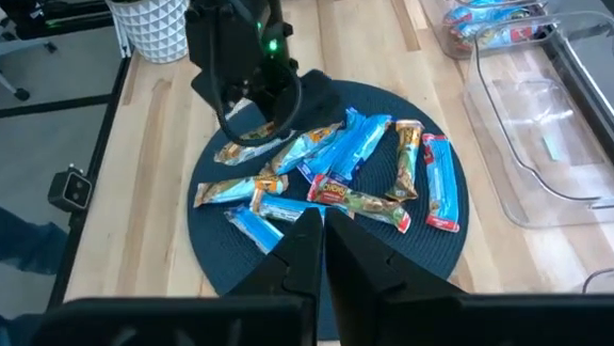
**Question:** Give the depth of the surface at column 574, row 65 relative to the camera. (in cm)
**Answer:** 51.9 centimetres

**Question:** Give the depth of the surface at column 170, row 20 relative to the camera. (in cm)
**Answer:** 57.9 centimetres

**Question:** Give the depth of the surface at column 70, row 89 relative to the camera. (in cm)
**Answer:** 188.1 centimetres

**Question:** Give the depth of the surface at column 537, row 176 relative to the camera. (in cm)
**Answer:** 45.3 centimetres

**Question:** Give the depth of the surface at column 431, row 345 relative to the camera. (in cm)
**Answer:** 4.4 centimetres

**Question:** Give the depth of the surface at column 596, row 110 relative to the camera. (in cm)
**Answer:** 48.2 centimetres

